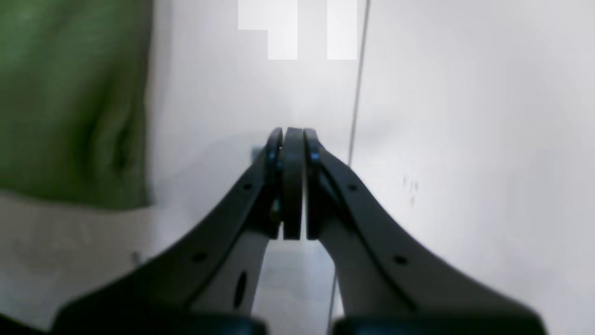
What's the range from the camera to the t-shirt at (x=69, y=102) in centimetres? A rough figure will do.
12
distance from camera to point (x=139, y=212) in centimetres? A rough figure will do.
14
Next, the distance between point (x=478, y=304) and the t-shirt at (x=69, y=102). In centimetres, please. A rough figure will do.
16
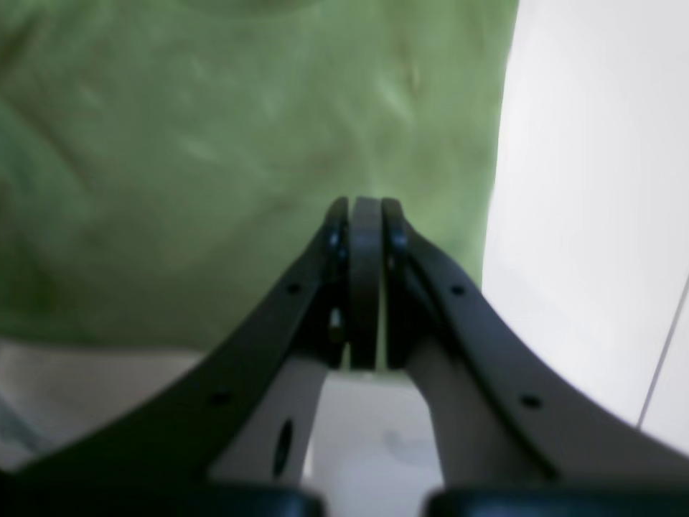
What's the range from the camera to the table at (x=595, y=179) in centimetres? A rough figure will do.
15
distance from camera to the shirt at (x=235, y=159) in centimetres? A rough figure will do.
17
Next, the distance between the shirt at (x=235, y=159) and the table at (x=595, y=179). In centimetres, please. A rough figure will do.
15
